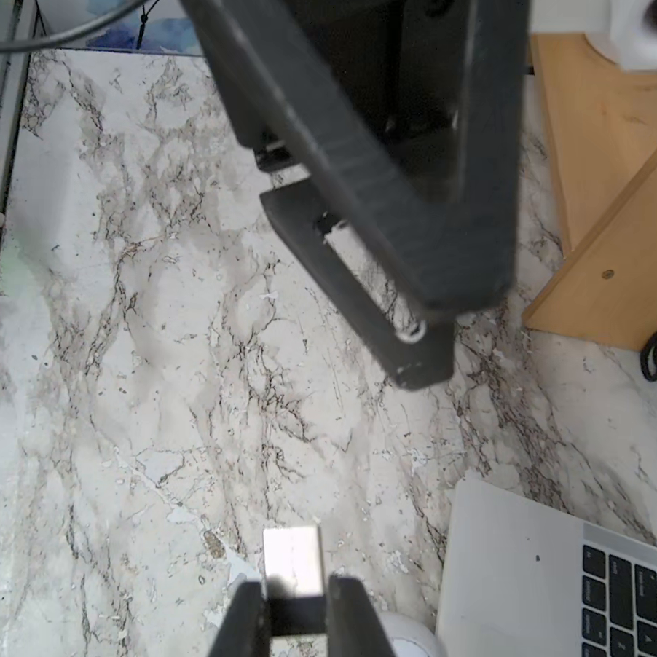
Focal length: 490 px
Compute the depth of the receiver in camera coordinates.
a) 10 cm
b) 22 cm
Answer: a
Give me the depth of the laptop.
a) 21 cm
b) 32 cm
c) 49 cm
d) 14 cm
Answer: b
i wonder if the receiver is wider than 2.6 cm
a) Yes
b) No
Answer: b
